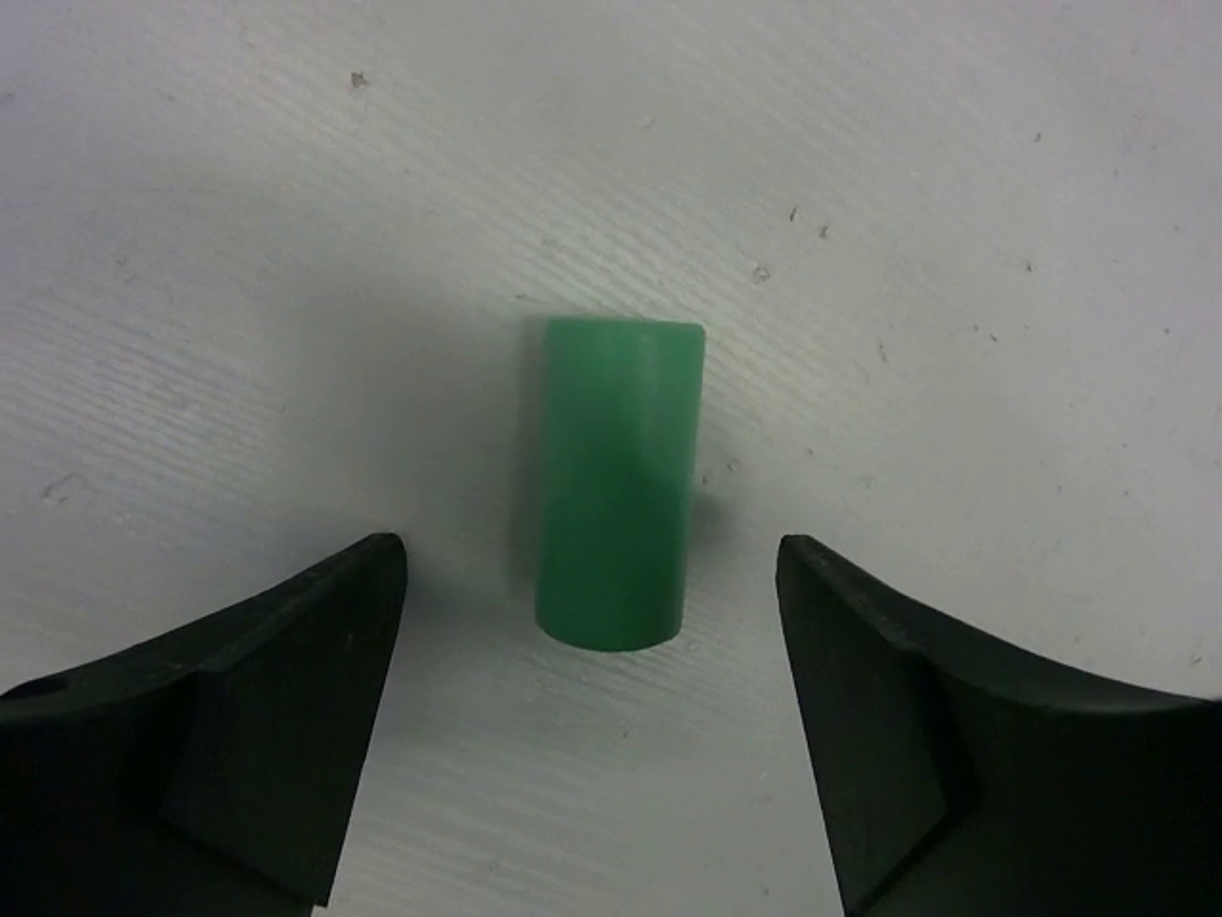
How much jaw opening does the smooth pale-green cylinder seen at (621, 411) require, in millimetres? Maybe 28 mm.
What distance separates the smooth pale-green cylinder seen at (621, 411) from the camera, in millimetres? I'd say 130 mm.
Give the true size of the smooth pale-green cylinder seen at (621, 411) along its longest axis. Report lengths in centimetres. I make the smooth pale-green cylinder seen at (621, 411) about 6.1 cm.
